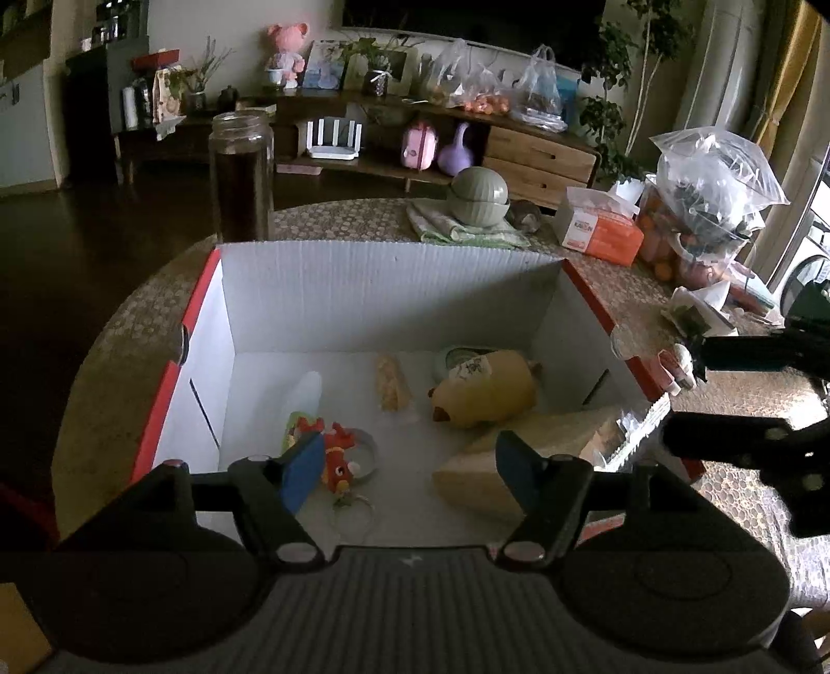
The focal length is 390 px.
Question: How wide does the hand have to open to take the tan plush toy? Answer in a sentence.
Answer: The real width of the tan plush toy is roughly 0.046 m.

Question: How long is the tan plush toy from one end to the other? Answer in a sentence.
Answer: The maximum extent of the tan plush toy is roughly 0.074 m.

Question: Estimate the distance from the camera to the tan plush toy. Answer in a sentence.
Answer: The camera sees the tan plush toy at a depth of 0.261 m.

